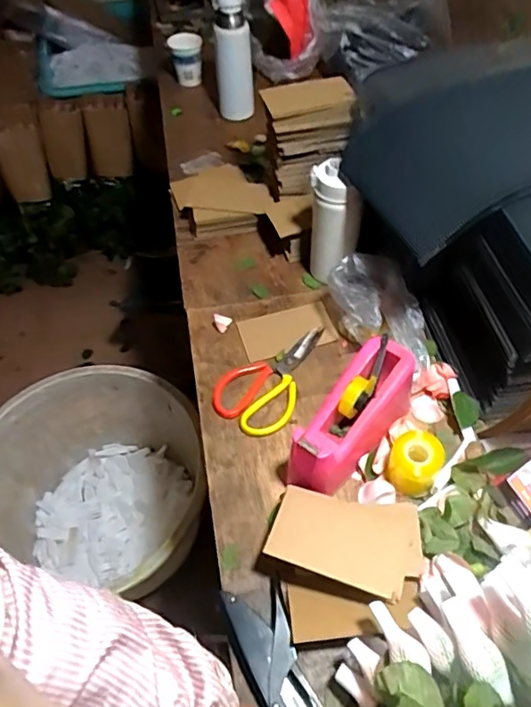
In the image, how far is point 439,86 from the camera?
0.696 meters

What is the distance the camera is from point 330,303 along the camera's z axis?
84.0 cm

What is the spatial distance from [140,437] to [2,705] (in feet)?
3.733

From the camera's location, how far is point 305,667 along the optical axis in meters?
0.546

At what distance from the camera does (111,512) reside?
134.2 centimetres

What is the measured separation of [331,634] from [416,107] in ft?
2.103

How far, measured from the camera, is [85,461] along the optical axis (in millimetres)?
1452

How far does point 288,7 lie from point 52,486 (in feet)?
4.095

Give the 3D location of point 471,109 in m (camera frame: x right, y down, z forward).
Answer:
(0.258, -0.303, 0.679)

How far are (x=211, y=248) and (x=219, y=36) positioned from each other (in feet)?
1.459

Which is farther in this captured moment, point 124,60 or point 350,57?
point 124,60

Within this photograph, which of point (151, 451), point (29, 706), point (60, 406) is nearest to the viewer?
point (29, 706)

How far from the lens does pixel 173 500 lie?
133.8cm

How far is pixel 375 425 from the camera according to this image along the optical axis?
0.655m

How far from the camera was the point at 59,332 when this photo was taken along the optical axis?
6.058ft

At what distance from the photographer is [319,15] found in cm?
120.5

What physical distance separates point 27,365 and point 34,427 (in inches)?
22.18

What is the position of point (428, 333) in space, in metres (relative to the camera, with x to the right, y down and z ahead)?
(0.239, -0.029, 0.784)

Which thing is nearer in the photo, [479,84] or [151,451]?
[479,84]

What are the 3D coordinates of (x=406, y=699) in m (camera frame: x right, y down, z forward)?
(0.109, 0.268, 0.401)

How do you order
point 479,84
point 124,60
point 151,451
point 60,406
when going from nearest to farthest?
1. point 479,84
2. point 60,406
3. point 151,451
4. point 124,60

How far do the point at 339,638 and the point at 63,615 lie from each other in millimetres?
280

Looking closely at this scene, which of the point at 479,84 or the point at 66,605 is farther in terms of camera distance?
the point at 479,84
